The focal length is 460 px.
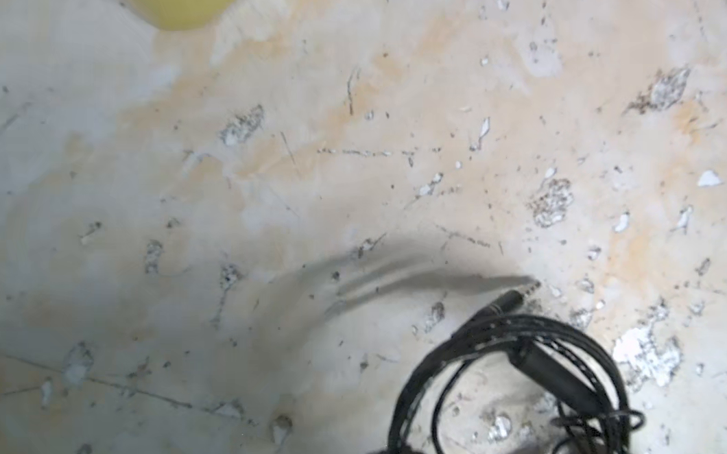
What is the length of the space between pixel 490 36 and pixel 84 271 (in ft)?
0.454

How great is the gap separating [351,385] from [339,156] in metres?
0.064

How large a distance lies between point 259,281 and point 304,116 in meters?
0.048

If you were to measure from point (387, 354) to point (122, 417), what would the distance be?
76 mm

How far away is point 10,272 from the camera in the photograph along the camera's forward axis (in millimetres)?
137

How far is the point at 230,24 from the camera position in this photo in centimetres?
14.2

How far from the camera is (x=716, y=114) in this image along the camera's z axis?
0.481 ft

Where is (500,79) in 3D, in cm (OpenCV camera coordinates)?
(4.5, -4.5, 14.4)

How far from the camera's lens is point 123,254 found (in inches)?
5.45

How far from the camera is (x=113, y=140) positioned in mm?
140

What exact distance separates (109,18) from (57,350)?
90mm

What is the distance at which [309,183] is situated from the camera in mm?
141

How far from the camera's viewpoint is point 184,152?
0.460 ft

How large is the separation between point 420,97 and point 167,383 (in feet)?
0.355

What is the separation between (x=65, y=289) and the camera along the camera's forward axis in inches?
5.42

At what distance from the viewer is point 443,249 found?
0.464 ft

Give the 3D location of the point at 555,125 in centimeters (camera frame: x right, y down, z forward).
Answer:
(6.3, -3.1, 14.4)

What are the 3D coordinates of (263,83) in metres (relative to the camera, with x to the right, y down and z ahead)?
(-0.030, -0.041, 0.142)
